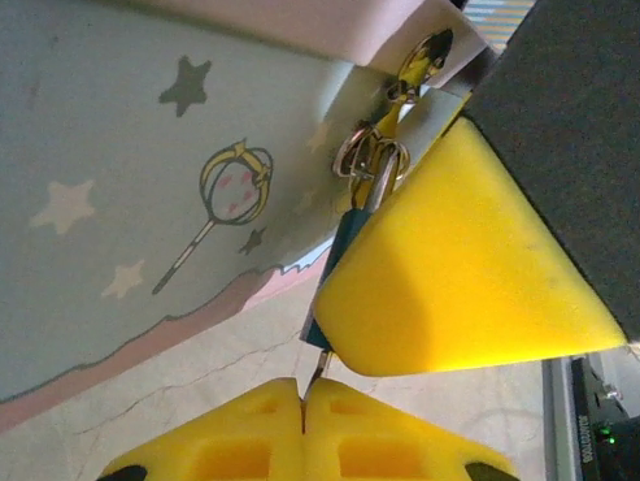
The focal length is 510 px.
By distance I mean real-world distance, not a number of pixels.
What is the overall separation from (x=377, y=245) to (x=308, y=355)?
0.129 meters

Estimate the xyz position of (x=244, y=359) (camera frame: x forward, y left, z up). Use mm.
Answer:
(174, 26, -40)

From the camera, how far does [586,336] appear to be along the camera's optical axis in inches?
2.74

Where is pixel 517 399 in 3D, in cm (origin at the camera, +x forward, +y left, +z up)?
(32.3, -12.2, -9.8)

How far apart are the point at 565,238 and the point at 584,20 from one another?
2.8 centimetres

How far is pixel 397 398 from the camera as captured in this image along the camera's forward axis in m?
0.230

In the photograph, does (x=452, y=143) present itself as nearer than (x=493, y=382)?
Yes

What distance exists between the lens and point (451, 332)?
0.077m

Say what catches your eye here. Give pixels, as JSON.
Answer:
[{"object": "key ring", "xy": [364, 151]}, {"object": "padlock", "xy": [339, 252]}]

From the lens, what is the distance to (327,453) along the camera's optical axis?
6.8 centimetres

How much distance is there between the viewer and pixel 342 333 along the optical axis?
0.086m

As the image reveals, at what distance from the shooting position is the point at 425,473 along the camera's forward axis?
65 millimetres

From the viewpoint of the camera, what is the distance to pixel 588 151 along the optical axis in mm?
67

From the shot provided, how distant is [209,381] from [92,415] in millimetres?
39

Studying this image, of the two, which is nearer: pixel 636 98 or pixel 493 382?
pixel 636 98

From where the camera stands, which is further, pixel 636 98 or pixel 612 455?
pixel 612 455

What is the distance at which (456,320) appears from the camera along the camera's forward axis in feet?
0.250

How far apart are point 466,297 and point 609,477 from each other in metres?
0.331
